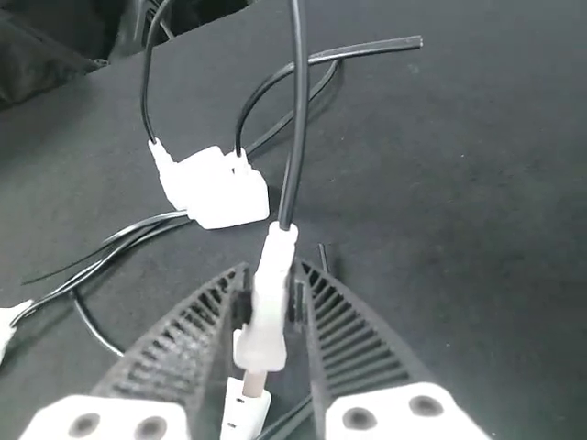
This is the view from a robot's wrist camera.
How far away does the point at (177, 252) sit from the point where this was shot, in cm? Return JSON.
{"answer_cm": 29}
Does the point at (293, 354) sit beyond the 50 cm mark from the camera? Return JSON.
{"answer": false}
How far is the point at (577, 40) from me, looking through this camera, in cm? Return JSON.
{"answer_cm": 28}
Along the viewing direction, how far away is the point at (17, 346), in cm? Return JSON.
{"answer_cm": 29}
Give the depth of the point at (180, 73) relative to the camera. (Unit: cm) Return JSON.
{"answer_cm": 39}
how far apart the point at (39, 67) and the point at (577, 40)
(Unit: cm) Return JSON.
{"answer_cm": 46}
